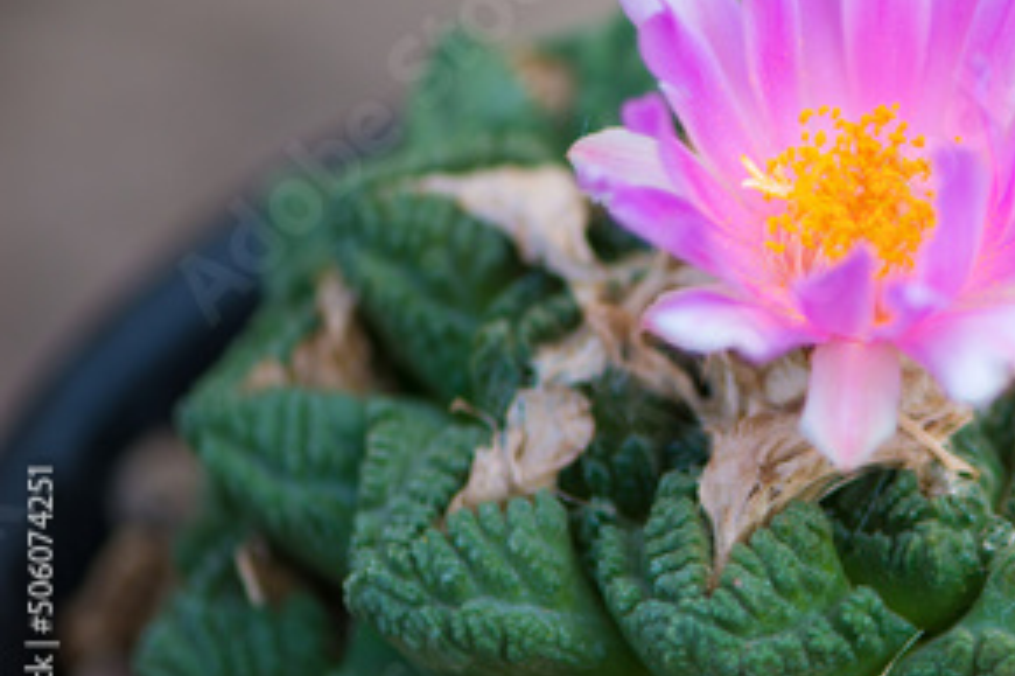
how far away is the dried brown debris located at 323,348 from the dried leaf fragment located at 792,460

0.050 metres.

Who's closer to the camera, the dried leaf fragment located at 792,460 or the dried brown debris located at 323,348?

The dried leaf fragment.

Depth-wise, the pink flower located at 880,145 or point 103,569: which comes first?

The pink flower located at 880,145.

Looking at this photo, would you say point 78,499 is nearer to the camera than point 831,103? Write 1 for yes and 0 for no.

0

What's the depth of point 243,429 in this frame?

0.217 metres.

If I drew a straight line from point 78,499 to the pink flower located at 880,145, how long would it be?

0.107 metres.

